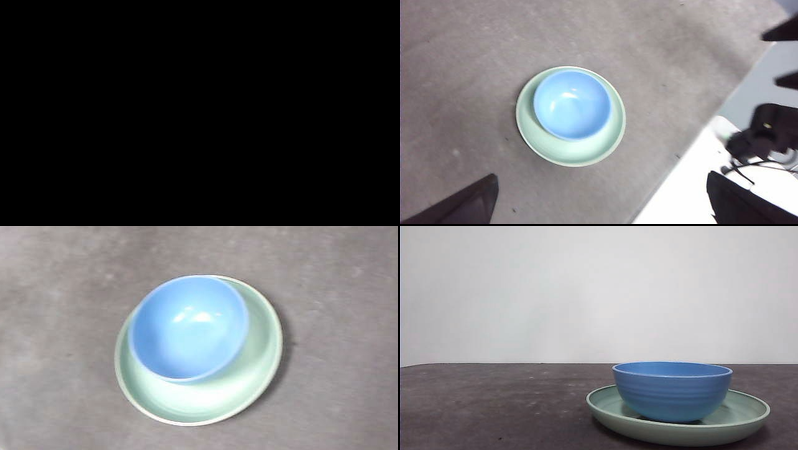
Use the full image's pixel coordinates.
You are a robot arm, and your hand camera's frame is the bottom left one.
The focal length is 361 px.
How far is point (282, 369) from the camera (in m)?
0.41
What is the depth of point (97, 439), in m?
0.44
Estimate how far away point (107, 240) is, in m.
0.57
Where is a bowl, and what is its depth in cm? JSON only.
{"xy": [188, 329], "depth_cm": 46.2}
